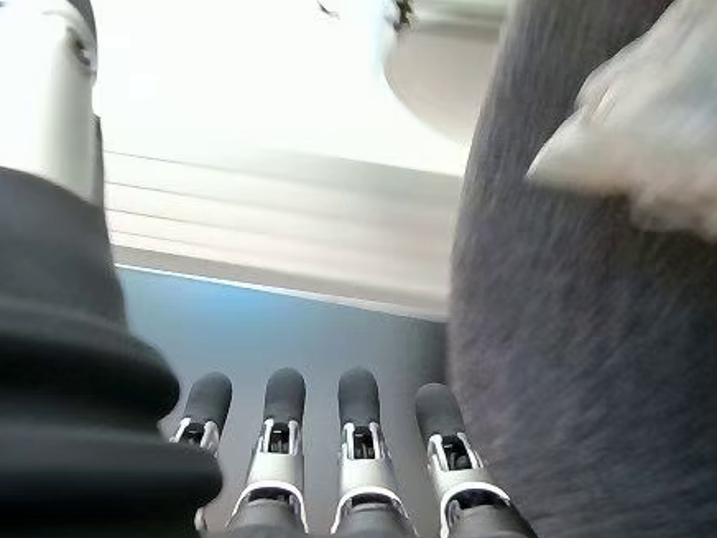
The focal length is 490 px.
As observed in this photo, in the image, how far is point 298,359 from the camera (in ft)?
1.682

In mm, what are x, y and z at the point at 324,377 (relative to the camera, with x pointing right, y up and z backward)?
(-36, -118, -510)

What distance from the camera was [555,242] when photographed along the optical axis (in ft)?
1.250

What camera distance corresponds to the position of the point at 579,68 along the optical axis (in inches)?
14.67

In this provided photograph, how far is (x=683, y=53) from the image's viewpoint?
0.194 meters

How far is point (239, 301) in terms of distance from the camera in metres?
0.526

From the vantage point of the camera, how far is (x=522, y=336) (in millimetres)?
387

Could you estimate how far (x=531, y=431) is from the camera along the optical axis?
360 mm

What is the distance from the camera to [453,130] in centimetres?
148.8

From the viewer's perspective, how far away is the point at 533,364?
1.236 ft

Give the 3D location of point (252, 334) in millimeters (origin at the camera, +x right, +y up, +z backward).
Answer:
(-115, -73, -515)

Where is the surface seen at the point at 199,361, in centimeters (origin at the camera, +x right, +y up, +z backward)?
(-16.8, -9.9, -49.4)
